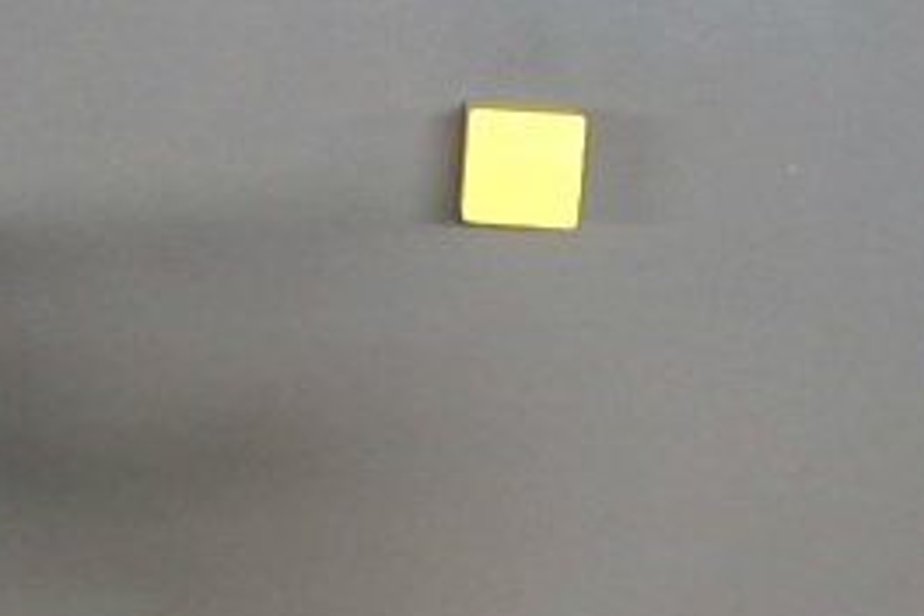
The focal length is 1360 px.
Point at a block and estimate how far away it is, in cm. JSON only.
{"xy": [523, 169], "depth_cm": 57.8}
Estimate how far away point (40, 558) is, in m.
0.665
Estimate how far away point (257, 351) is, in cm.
64.2
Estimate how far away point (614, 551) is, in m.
0.660
